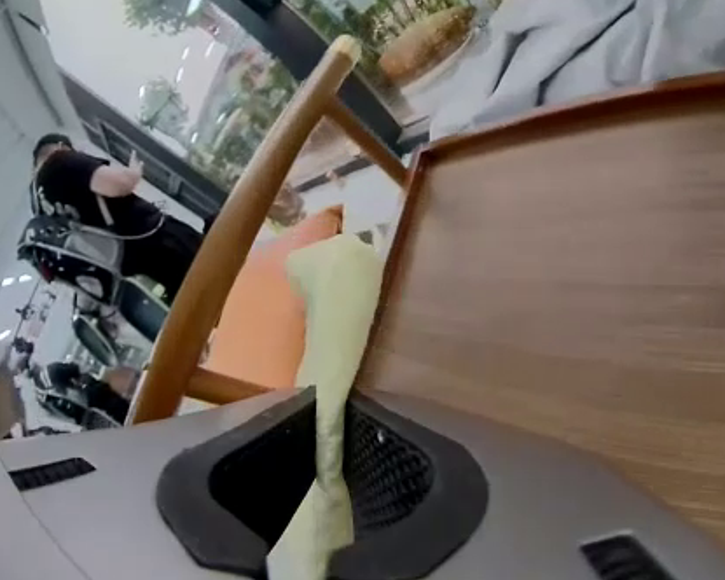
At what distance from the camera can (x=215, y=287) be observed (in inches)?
5.31

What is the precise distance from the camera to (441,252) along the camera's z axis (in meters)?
0.20

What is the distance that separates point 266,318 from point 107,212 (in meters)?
0.81

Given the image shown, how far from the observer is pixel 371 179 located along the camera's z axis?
2.916 ft

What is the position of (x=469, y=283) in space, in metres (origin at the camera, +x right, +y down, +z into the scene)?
(0.072, -0.003, 0.174)

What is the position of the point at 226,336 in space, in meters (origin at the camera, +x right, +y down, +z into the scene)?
(-0.324, 0.118, 0.582)

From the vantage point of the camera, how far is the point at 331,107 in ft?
0.60

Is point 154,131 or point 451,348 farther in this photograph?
point 154,131

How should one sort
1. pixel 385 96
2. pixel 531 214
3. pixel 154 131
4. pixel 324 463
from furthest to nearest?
pixel 154 131, pixel 385 96, pixel 531 214, pixel 324 463

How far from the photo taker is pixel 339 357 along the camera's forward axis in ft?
0.34

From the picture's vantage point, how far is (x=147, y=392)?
0.11m

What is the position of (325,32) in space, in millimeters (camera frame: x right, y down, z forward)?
(-86, -751, 556)

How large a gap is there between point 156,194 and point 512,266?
322.3 cm

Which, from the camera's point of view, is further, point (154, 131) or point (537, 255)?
point (154, 131)

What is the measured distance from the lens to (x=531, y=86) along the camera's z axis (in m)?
0.31

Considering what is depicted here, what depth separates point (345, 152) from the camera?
3.338ft

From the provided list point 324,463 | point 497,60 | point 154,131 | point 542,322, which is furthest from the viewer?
point 154,131

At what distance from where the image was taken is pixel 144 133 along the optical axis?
1340 millimetres

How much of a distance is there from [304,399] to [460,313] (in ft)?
0.38

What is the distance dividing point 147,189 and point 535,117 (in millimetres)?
3242

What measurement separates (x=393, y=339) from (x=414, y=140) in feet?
2.51

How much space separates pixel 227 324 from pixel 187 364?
1.746ft

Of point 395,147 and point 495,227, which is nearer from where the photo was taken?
point 495,227
